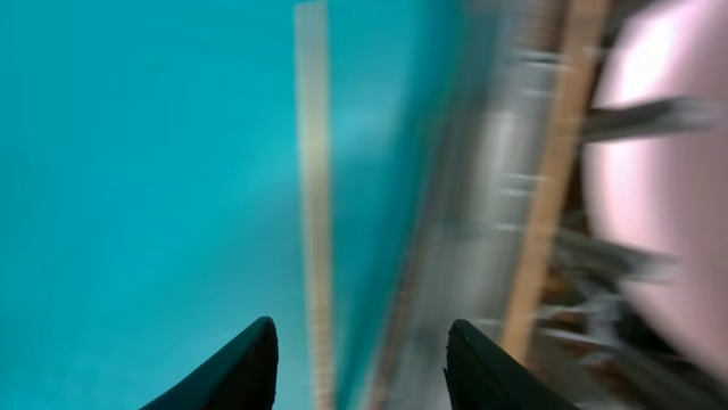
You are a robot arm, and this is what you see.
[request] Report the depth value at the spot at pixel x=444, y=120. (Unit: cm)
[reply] ~20.1 cm.
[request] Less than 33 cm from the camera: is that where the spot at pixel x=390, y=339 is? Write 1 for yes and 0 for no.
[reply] 1
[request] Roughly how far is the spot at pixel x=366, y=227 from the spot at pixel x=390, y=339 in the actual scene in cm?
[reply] ~6.3 cm.
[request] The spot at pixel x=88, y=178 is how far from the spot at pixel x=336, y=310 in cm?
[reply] ~16.4 cm.
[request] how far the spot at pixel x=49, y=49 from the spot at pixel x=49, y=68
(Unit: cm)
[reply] ~1.1 cm.
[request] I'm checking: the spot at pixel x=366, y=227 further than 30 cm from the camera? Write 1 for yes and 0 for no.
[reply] 0
